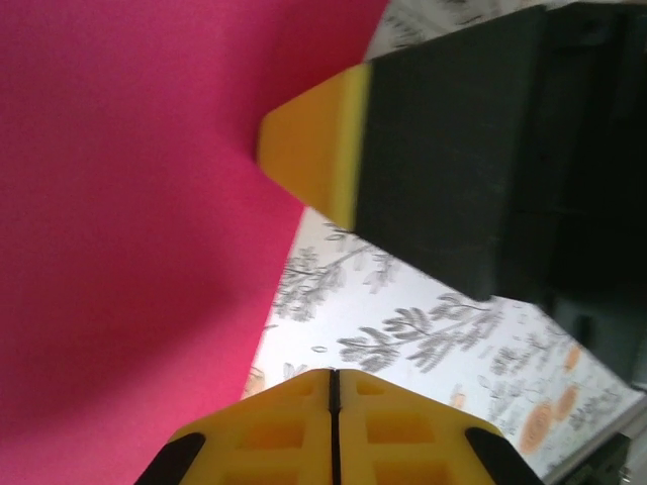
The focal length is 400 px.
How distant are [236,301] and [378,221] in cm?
5.6

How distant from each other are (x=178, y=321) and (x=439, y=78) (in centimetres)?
9.0

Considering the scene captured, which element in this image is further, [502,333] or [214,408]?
[502,333]

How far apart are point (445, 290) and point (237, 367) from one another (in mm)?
98

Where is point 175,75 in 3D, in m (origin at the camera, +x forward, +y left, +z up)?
(0.096, 0.037, 0.041)

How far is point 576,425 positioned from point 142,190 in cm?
35.9

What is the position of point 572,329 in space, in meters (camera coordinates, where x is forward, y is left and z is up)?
(0.081, -0.051, -0.018)

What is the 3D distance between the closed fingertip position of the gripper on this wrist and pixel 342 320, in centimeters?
5.1

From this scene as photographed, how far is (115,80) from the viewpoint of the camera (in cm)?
9.0

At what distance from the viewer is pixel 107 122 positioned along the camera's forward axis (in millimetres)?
91

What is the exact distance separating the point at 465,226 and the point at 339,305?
7.2 centimetres

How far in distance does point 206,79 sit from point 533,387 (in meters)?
0.26

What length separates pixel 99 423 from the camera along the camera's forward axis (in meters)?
0.10

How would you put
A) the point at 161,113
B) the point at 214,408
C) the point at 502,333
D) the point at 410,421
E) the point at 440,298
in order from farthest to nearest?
1. the point at 502,333
2. the point at 440,298
3. the point at 214,408
4. the point at 161,113
5. the point at 410,421

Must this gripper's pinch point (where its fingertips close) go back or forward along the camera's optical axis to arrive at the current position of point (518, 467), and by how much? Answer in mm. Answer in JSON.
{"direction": "back", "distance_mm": 41}

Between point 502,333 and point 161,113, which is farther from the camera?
point 502,333

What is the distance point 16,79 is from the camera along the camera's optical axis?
0.263 ft

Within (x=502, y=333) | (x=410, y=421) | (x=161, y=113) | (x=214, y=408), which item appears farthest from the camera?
(x=502, y=333)

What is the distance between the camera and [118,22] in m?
0.09

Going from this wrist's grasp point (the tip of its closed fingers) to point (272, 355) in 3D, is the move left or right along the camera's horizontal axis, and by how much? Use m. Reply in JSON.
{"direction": "left", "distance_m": 0.020}

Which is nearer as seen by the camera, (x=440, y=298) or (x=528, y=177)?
(x=528, y=177)

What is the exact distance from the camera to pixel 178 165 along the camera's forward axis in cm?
10.1

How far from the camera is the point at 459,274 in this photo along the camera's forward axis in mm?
81

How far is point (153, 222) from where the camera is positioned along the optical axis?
0.10 m

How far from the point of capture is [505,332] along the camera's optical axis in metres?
0.21

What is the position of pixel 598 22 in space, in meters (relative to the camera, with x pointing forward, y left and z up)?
(0.076, -0.053, 0.043)

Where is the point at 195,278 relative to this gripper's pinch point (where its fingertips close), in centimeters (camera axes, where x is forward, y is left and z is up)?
(1.6, 3.9, 2.4)
